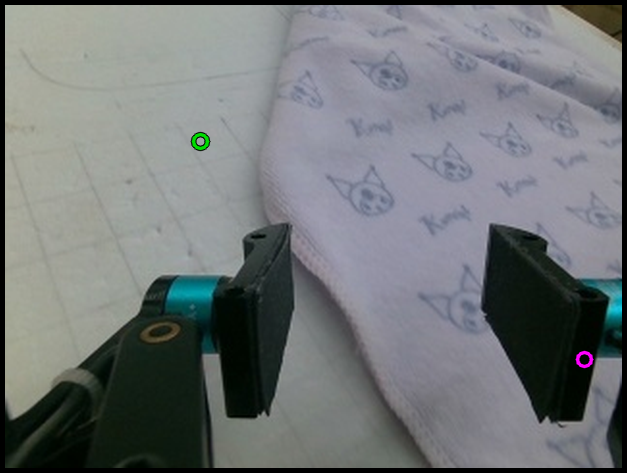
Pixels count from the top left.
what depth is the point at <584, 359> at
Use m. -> around 0.07 m
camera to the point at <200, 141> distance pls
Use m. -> around 0.18 m
